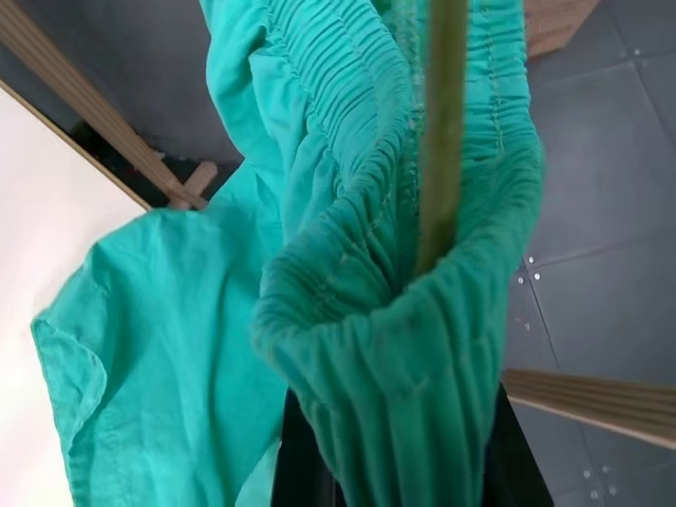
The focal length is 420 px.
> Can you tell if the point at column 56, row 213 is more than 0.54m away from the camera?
No.
